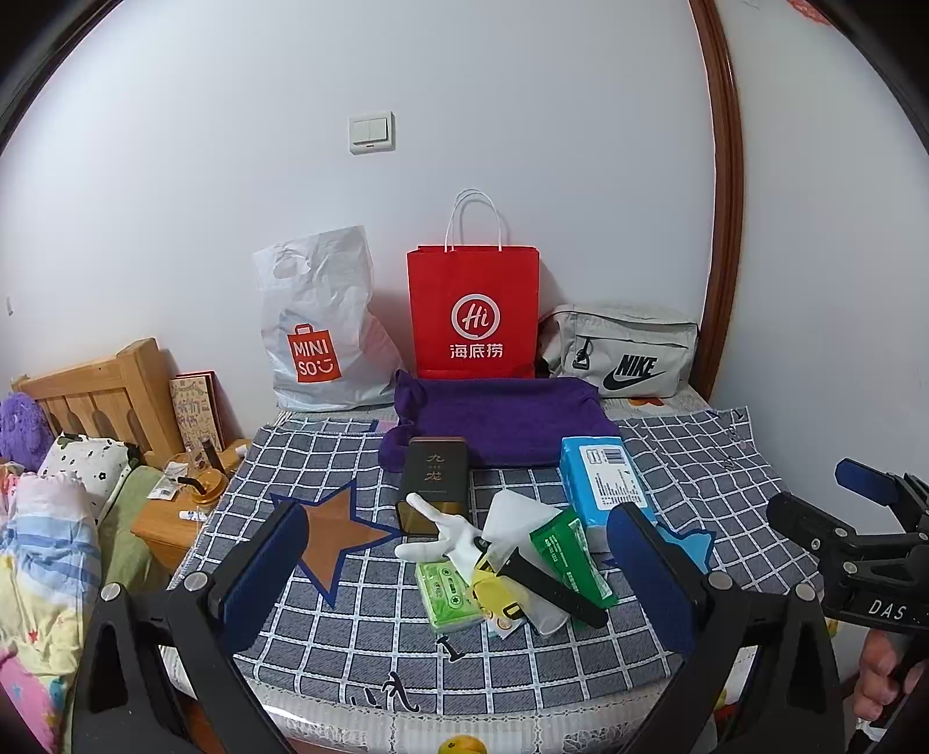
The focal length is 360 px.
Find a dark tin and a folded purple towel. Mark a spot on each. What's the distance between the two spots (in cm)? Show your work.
Dark tin: at (436, 479), depth ≈ 40.3 cm
Folded purple towel: at (500, 421), depth ≈ 60.6 cm
Gap across the image ≈ 11.2 cm
Depth gap = 60.6 − 40.3 = 20.3 cm
Total distance = √(gap across the image² + depth gap²) = √(11.2² + 20.3²) = 23.2 cm
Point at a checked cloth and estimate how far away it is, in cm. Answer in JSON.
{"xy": [360, 633], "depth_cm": 29.1}
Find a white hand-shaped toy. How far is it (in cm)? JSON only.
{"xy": [442, 537], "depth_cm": 35.8}
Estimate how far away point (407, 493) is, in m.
0.383
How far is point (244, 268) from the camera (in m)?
0.653
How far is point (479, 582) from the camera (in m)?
0.297
